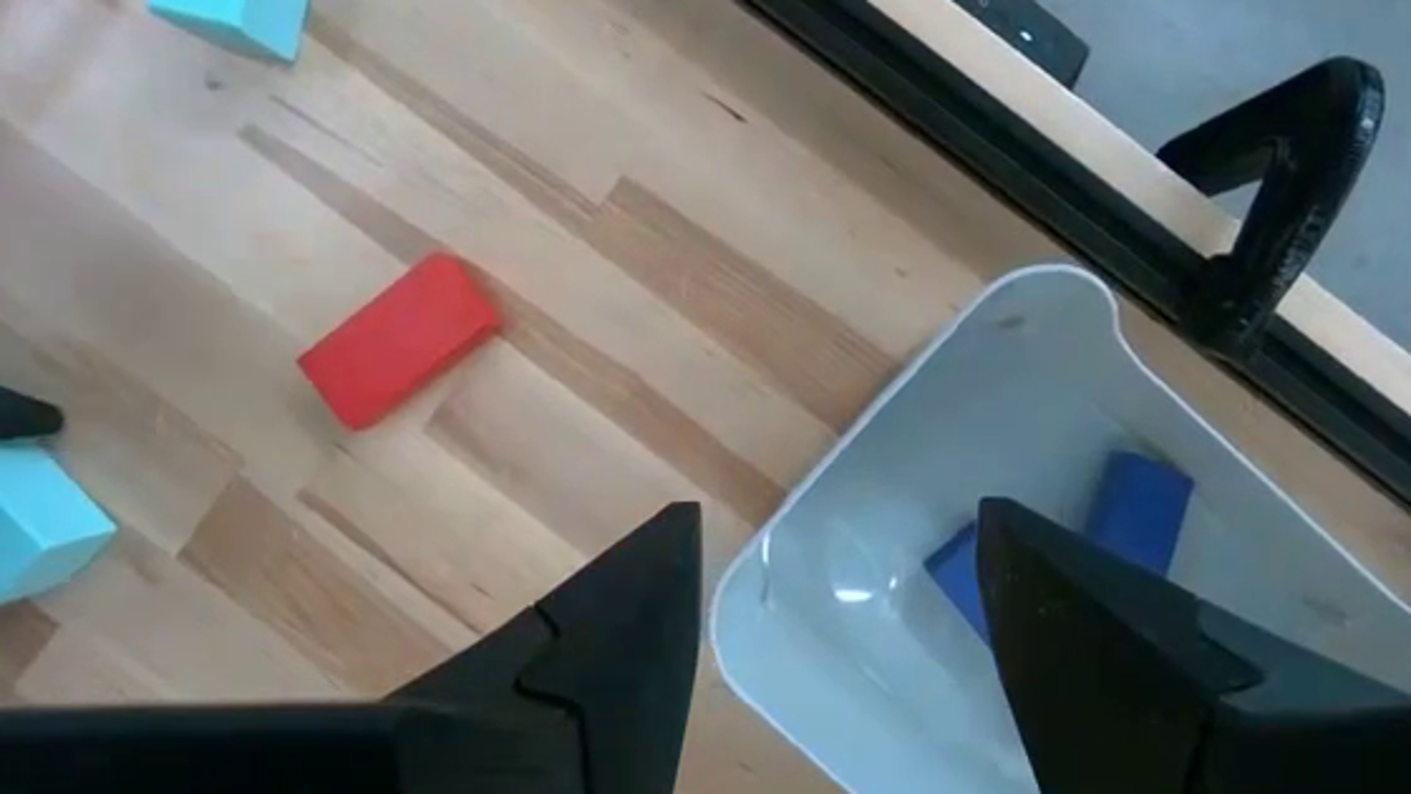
If a vertical line is drawn on the image halfway between the teal block near <31, 528> and the red block near <429, 318>, is the teal block near <31, 528> to its right or left? Answer: Left
For the red block near <429, 318> to come early in a sideways sweep across the picture, which side should the sweep start on, right or left? Answer: Left
Swinging the camera right or left would put the teal block near <31, 528> closer to the centre of view. Which is it? Answer: Left
If the photo is cropped starting at the lower edge, would the red block near <429, 318> be removed before the teal block near <31, 528>? Answer: No
